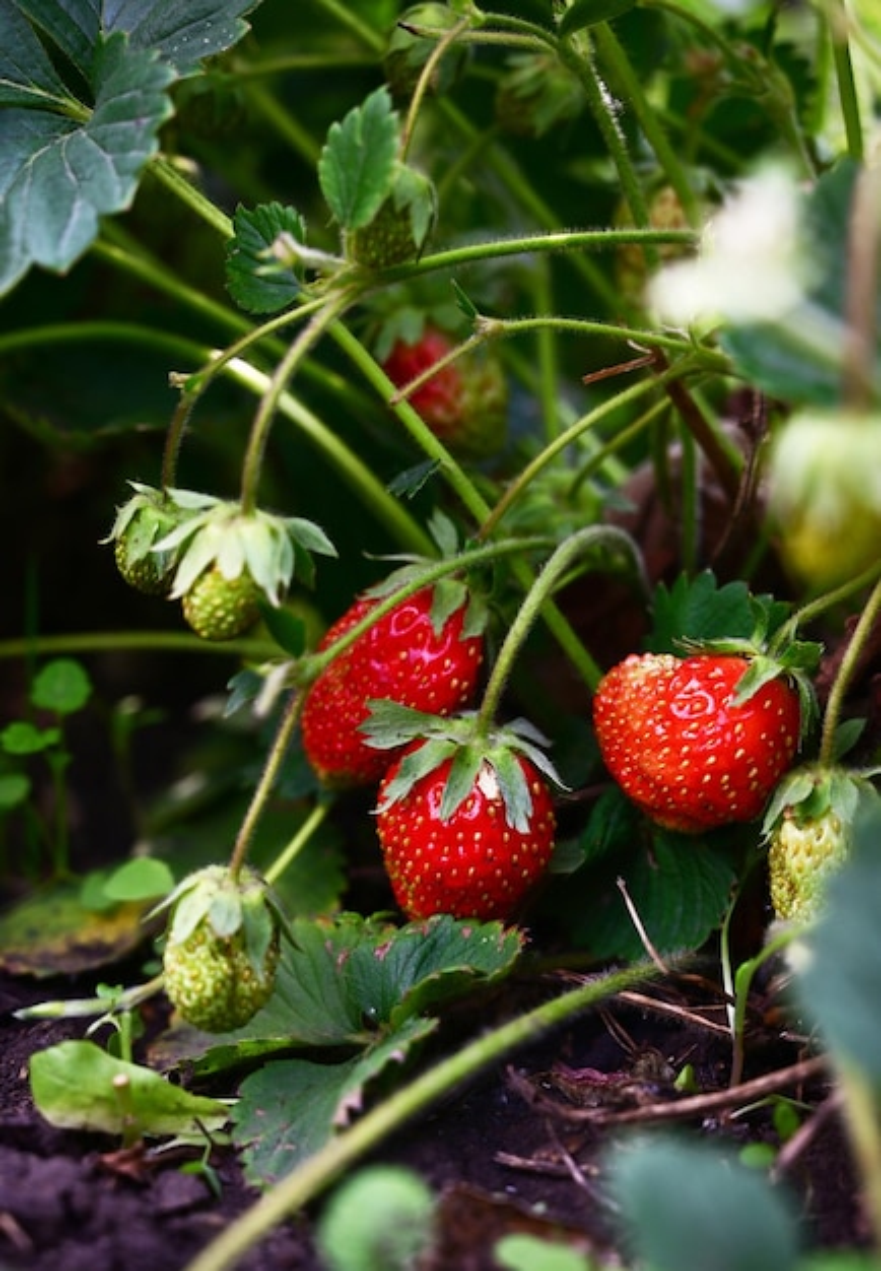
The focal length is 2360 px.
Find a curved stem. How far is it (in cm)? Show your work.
Position in the image: (411, 589)
Endpoints: (299, 666), (547, 539)
Span in pixels = √((547 − 299)² + (666 − 539)²) = 279 px
True span ≈ 4.5 cm
Depth = focal length × true span ÷ span in pixels = 2360 × 4.5 ÷ 279 = 38.1 cm
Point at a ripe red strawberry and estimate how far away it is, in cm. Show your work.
Position in the image: (695, 738)
Endpoints: (593, 715), (792, 758)
Span in pixels = √((792 − 593)² + (758 − 715)²) = 204 px
True span ≈ 3.3 cm
Depth = focal length × true span ÷ span in pixels = 2360 × 3.3 ÷ 204 = 38.2 cm
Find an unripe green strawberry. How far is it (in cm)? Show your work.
Position in the image: (220, 949)
Endpoints: (214, 1032), (226, 870)
Span in pixels = √((226 − 214)² + (1032 − 870)²) = 162 px
True span ≈ 2.4 cm
Depth = focal length × true span ÷ span in pixels = 2360 × 2.4 ÷ 162 = 35.0 cm
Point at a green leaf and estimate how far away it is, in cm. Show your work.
Position in the image: (360, 983)
Endpoints: (177, 1052), (514, 930)
Span in pixels = √((514 − 177)² + (1052 − 930)²) = 358 px
True span ≈ 5.7 cm
Depth = focal length × true span ÷ span in pixels = 2360 × 5.7 ÷ 358 = 37.6 cm
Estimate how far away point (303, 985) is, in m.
0.38
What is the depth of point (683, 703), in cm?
38.4
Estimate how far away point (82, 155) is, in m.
0.37
